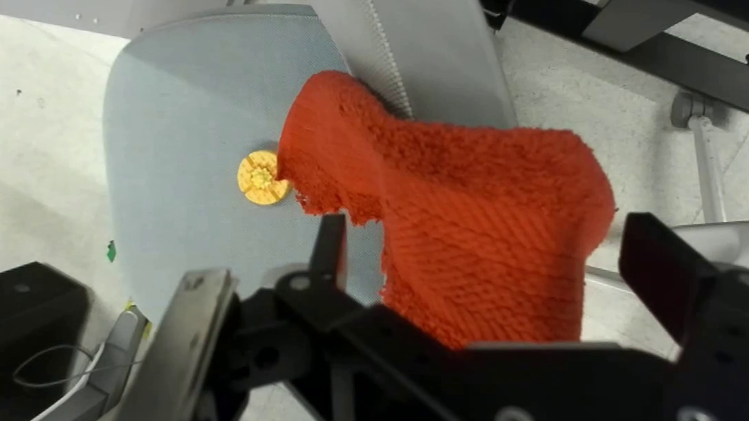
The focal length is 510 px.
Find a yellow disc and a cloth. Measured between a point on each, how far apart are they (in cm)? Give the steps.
Yellow disc: pixel (259, 172), depth ≈ 66.5 cm
Cloth: pixel (487, 227), depth ≈ 16.7 cm
Offset in the image plane ≈ 21.1 cm
Depth offset = 66.5 − 16.7 = 49.8 cm
Straight-line distance = √(offset in the image plane² + depth offset²) = √(21.1² + 49.8²) = 54.1 cm
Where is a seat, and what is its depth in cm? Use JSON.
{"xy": [176, 117], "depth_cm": 69.8}
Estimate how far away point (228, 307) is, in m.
0.103
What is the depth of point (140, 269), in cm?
75.4
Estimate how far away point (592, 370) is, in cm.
8.9
